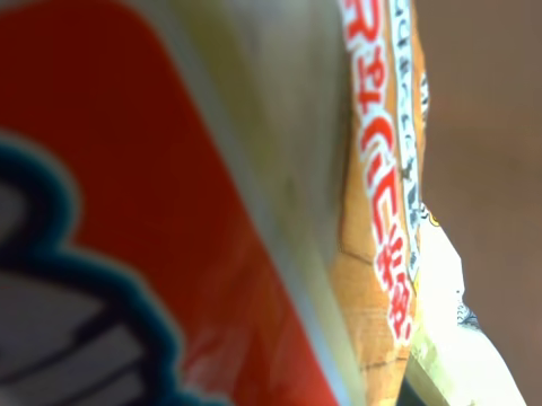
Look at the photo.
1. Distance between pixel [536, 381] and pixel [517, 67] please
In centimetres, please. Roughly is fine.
50
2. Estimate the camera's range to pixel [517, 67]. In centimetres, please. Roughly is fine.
53
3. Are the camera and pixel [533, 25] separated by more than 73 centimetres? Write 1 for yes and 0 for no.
0
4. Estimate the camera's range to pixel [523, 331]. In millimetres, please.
555
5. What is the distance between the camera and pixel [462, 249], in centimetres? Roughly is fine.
55
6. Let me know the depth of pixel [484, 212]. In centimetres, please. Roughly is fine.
58
